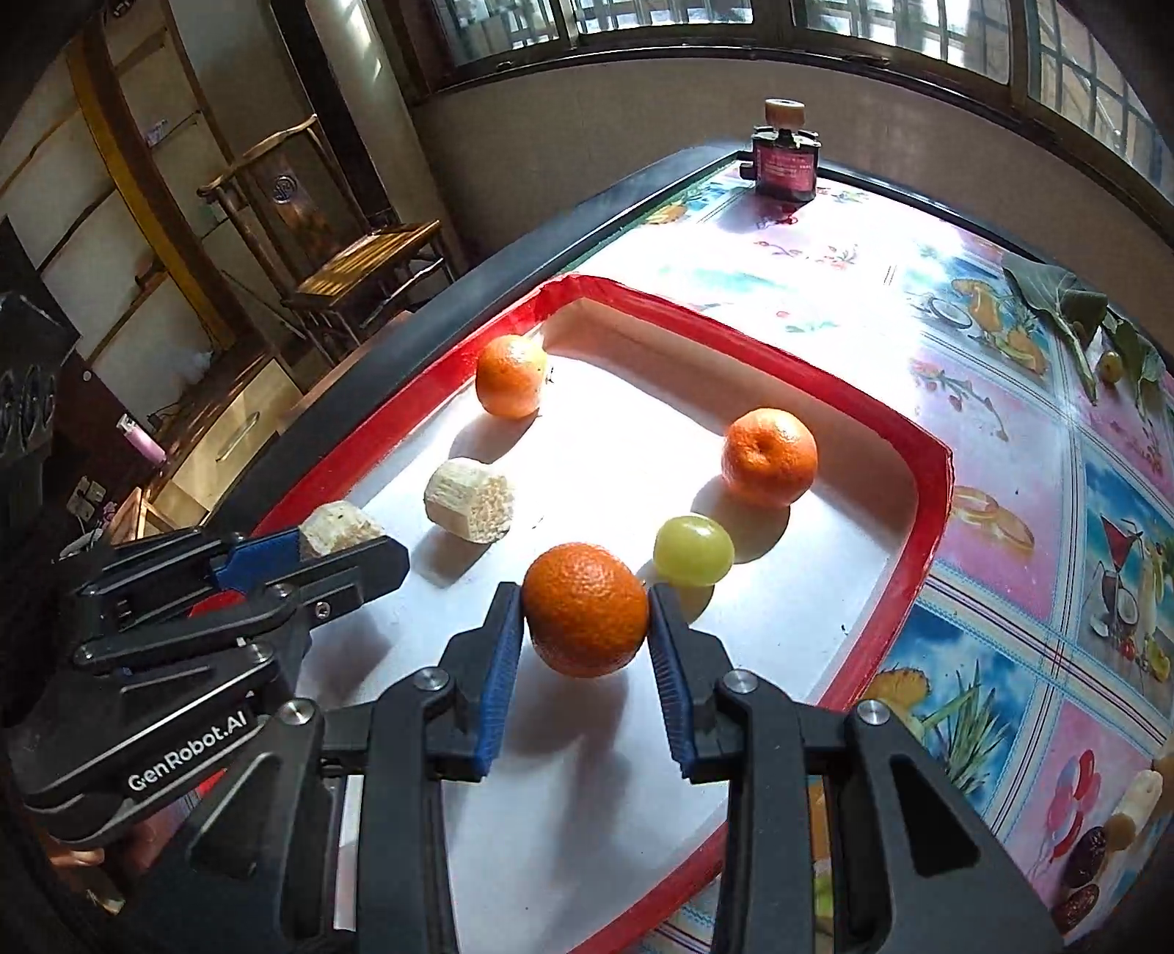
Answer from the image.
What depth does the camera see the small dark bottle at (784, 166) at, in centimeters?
27.7 cm
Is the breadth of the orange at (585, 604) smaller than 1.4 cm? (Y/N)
N
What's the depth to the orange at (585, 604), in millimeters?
105 mm
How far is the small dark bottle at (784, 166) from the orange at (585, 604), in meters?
0.376 m
